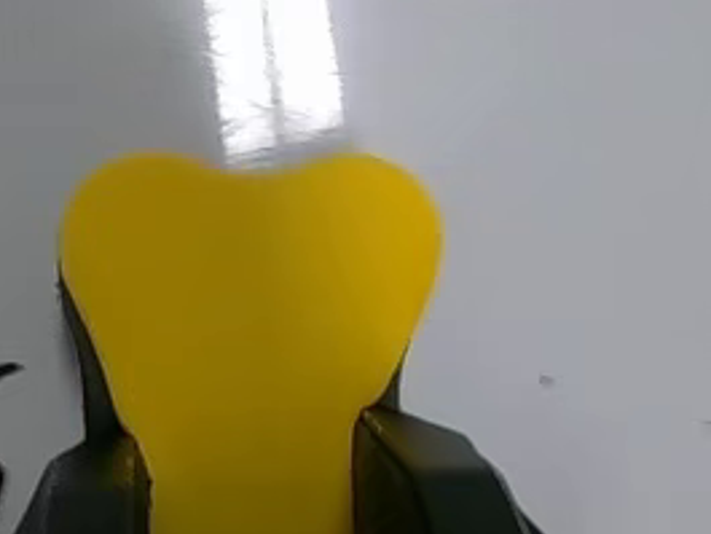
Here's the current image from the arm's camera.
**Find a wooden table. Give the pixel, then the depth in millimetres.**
no wooden table visible

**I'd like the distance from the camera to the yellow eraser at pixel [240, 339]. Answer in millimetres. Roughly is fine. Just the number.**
94

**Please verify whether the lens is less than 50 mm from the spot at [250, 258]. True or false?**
false

